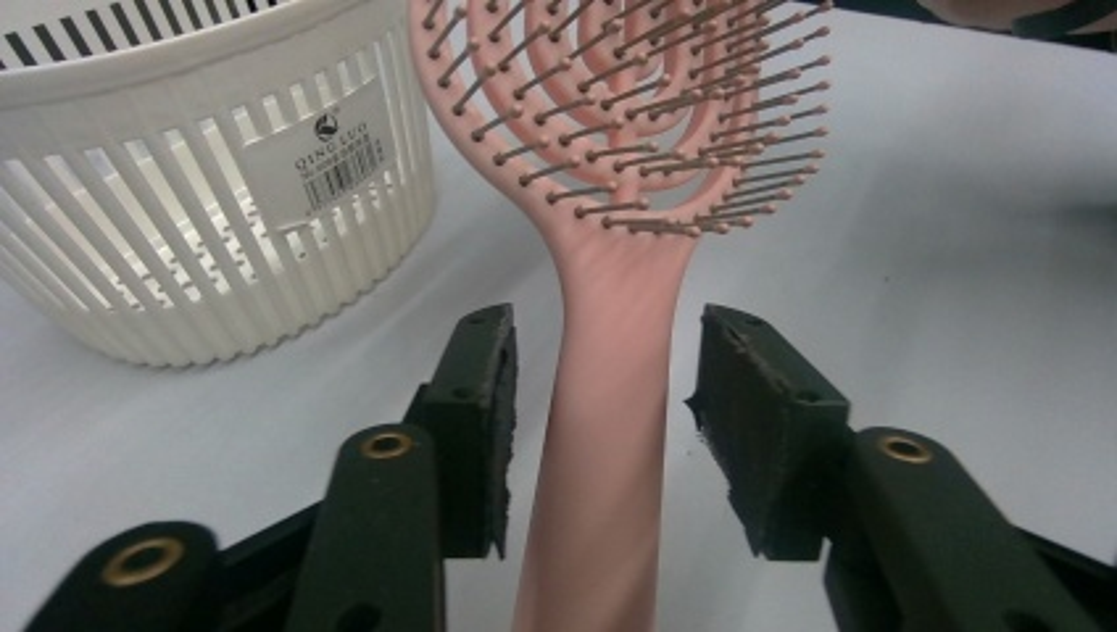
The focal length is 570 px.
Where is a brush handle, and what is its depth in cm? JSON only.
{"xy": [591, 556], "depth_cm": 8.1}
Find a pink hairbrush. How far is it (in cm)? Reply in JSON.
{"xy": [601, 98], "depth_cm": 9.0}
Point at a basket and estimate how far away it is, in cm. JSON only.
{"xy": [219, 190], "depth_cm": 15.1}
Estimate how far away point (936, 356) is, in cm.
19.6
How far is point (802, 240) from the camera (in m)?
0.237
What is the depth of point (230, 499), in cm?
16.3
